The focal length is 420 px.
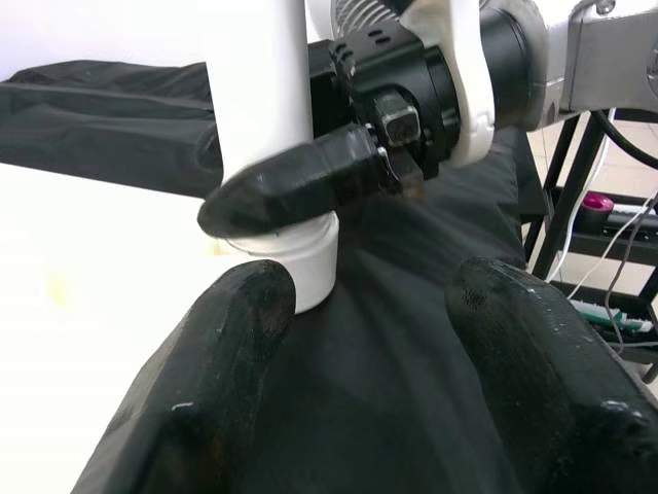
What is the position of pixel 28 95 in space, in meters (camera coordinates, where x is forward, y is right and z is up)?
(0.425, -0.310, 0.151)

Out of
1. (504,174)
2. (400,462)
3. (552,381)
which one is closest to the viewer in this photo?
(552,381)

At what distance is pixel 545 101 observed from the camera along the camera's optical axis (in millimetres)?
154

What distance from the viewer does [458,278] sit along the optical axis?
0.312 ft

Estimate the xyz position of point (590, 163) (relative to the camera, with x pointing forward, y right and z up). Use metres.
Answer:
(0.696, 0.431, 0.135)

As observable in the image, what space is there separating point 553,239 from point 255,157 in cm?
76.9

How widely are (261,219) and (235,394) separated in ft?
0.258

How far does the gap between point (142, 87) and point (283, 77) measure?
39.2 cm

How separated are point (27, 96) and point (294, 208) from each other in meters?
0.439

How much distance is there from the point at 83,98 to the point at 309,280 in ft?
1.218

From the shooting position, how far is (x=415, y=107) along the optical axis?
0.445ft

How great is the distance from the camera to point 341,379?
0.157m

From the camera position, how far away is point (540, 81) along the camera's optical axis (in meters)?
0.150

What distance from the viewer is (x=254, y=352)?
0.239 feet

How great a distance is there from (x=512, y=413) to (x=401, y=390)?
0.086 meters

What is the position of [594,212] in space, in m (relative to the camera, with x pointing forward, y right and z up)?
(0.750, 0.472, 0.056)

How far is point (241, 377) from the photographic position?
6.5 centimetres

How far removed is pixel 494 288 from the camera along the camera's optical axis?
0.078 m

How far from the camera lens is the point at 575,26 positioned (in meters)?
0.141

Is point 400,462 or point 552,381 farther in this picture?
point 400,462

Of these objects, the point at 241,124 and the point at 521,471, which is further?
the point at 241,124

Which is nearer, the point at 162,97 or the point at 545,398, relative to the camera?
the point at 545,398

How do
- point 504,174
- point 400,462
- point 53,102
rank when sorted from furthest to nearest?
1. point 53,102
2. point 504,174
3. point 400,462
